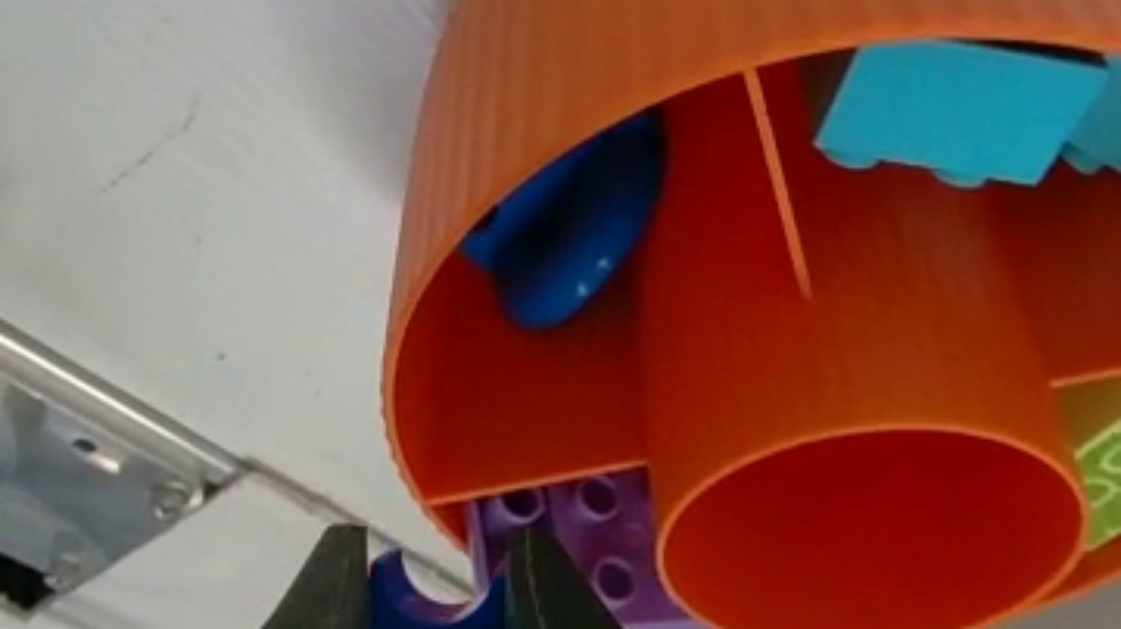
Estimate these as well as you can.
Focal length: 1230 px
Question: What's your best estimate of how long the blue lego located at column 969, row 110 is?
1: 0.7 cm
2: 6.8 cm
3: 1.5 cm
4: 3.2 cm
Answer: 4

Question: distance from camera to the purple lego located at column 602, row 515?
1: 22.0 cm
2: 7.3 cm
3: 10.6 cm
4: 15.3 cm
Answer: 1

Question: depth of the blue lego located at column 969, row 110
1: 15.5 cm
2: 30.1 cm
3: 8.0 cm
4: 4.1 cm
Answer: 1

